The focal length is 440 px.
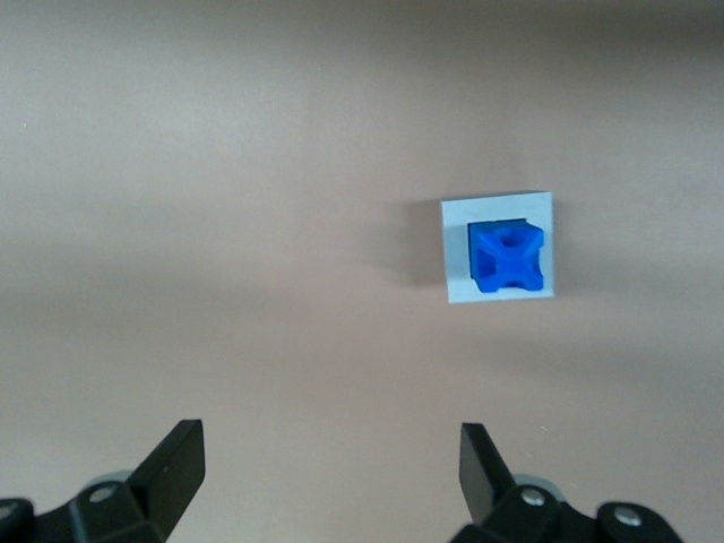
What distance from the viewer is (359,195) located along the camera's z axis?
1.508 feet

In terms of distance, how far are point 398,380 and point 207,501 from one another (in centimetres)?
29.7

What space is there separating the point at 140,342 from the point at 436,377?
1.153 ft

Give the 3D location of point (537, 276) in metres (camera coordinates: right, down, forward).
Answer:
(0.144, 0.004, 0.366)

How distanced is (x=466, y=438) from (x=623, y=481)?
46.9 centimetres

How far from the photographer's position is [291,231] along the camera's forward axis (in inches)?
18.72

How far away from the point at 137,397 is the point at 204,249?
0.691ft

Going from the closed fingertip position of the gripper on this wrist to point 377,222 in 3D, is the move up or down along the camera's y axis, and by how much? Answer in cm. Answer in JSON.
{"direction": "up", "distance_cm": 10.6}

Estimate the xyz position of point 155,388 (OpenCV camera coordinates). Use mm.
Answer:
(-258, 142, 528)

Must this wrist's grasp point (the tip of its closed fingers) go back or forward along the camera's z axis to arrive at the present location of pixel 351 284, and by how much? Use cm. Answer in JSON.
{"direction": "forward", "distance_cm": 32.3}

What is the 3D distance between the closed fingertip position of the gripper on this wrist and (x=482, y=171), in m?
0.349

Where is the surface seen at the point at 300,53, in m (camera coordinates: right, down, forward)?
(-0.068, -0.222, 0.441)

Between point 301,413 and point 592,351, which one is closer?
point 592,351

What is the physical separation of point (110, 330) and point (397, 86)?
0.435m

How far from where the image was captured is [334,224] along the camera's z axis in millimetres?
468

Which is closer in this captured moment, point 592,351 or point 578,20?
point 578,20

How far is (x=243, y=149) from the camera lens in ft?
1.528

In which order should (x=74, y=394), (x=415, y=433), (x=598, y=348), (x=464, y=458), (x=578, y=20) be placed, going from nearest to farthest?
(x=464, y=458) < (x=578, y=20) < (x=598, y=348) < (x=415, y=433) < (x=74, y=394)

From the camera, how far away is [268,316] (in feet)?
1.626

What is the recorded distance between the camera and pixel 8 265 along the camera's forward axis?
20.62 inches

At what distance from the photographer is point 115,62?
465 mm

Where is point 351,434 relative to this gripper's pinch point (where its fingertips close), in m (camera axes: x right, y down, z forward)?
(-0.009, 0.137, 0.353)

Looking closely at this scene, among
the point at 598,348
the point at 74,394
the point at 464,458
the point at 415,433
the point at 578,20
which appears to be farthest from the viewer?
the point at 74,394

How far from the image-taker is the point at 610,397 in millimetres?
465

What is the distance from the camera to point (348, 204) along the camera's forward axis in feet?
1.518

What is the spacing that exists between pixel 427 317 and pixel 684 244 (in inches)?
10.50

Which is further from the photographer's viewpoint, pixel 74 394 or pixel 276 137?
pixel 74 394
